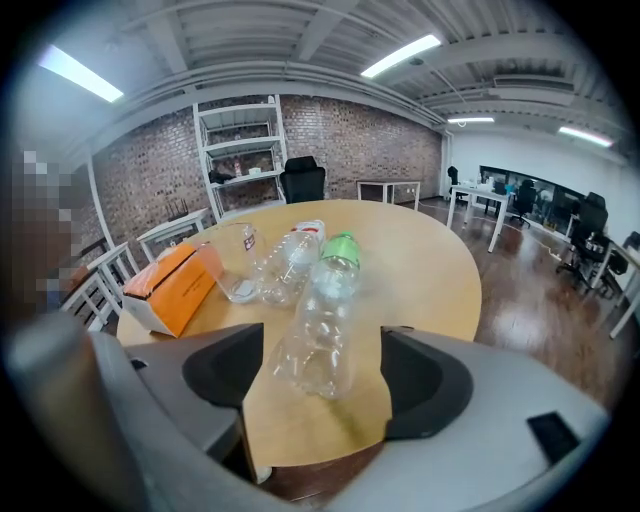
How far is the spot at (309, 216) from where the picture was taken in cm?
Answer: 59
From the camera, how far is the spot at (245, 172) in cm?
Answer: 203
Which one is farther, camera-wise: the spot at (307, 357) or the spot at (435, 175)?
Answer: spot at (435, 175)
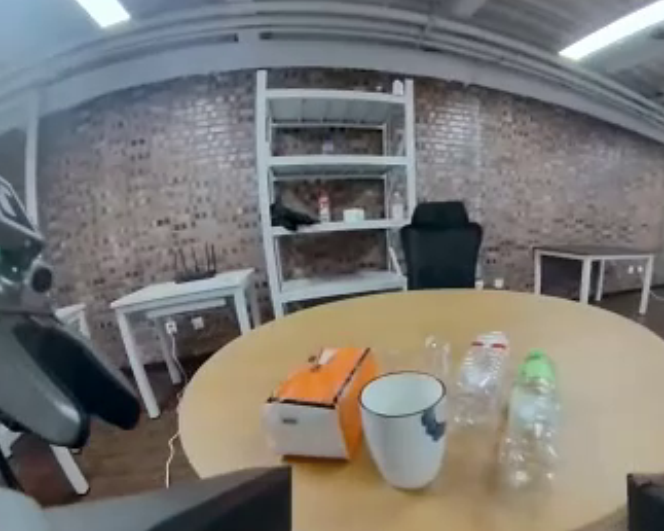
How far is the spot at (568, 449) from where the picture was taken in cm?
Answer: 22
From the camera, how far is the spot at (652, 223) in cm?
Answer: 292
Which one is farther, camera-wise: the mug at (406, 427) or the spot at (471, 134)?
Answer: spot at (471, 134)
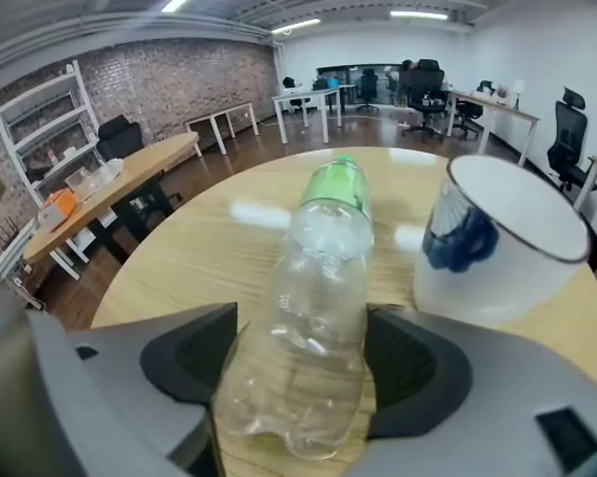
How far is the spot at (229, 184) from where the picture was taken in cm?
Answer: 28
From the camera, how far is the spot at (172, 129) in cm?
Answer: 239
